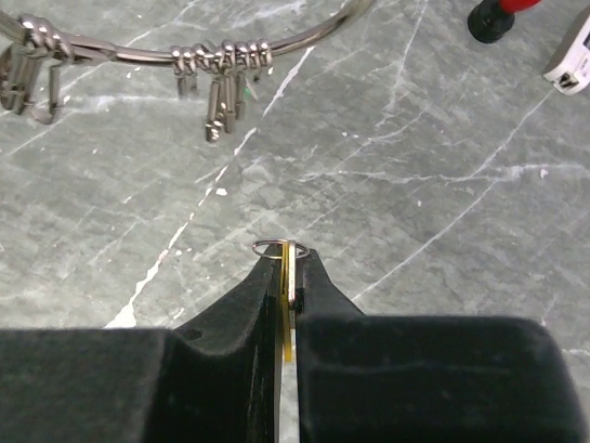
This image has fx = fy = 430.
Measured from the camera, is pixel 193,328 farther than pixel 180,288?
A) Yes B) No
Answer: B) No
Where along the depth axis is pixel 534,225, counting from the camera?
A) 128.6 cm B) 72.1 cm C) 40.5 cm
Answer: C) 40.5 cm
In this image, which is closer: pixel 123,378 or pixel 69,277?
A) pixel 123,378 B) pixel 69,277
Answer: A) pixel 123,378
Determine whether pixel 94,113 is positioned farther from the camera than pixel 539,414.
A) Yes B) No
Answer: A) Yes
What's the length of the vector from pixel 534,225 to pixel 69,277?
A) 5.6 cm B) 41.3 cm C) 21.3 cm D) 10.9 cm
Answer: B) 41.3 cm
